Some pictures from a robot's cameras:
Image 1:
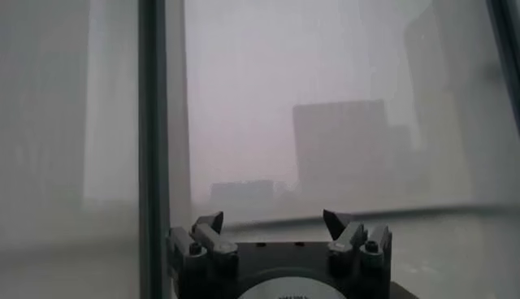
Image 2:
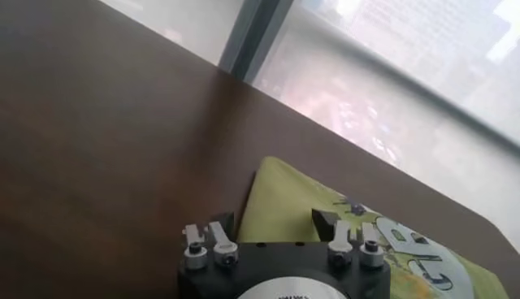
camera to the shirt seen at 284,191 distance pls The camera is 29.1cm from the shirt seen at 284,191.
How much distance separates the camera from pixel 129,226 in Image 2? Pixel 129,226 in Image 2 sits about 19.8cm away.
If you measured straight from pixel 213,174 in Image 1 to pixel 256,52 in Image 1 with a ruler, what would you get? Close to 47.2cm.
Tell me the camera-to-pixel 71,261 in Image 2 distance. It's roughly 16.4cm from the lens.
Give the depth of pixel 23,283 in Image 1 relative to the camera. The depth is 82.8cm.
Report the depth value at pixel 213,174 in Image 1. Roughly 91.9cm.
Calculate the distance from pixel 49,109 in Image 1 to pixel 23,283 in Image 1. I'd say 56.9cm.
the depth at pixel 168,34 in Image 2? Its depth is about 68.4cm.
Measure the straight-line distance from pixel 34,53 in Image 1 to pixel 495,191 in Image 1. 167.8cm
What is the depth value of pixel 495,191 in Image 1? 88.6cm or so.
